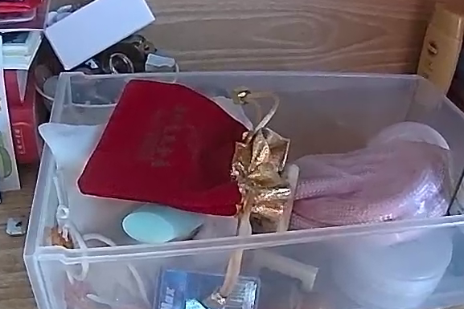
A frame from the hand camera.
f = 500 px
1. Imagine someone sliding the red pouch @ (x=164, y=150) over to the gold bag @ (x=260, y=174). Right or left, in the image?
Right.
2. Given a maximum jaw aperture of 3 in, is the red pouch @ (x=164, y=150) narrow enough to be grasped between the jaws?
Yes.
